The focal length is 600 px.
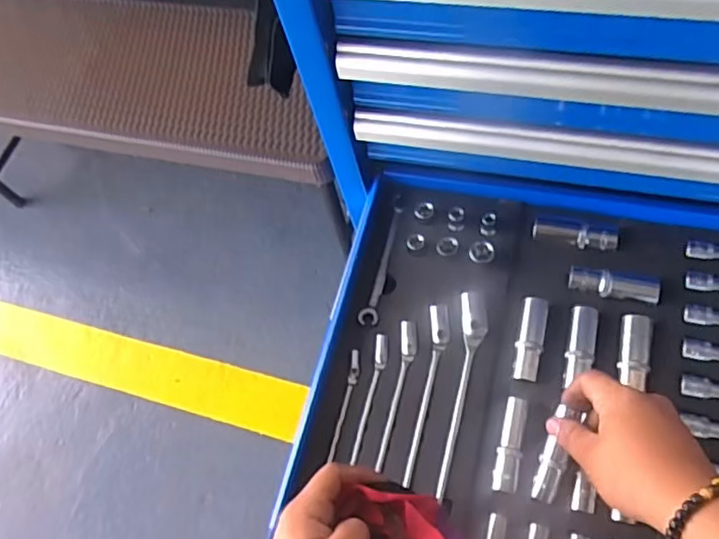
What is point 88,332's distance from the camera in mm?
1279

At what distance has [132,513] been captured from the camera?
1.116m

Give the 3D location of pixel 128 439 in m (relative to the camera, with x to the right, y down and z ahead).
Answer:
(-0.445, 0.329, 1.174)

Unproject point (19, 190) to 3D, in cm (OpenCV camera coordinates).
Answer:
(-78.3, -18.2, 141.1)

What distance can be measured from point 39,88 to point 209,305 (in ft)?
1.633

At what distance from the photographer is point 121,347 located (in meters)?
1.249

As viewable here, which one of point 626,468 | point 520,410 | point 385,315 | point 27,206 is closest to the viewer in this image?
point 626,468

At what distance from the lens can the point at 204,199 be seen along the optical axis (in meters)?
1.377

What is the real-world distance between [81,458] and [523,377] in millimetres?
981

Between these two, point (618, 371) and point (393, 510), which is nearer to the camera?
point (393, 510)

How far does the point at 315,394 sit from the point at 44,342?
992 mm

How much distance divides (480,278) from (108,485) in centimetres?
91.6

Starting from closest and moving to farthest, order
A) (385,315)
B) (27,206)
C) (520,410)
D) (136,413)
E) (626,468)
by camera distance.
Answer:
(626,468) < (520,410) < (385,315) < (136,413) < (27,206)

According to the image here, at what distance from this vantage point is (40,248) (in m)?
1.401

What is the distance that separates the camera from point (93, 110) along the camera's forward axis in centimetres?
100.4

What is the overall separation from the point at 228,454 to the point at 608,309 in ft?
2.692

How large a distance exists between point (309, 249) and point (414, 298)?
708mm

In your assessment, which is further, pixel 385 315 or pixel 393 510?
pixel 385 315

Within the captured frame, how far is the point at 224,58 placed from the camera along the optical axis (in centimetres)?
99.8

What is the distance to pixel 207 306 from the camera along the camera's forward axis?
1.253 metres

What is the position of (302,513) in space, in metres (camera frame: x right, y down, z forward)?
(-0.038, 0.164, 0.403)

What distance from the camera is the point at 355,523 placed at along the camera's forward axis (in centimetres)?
40.2
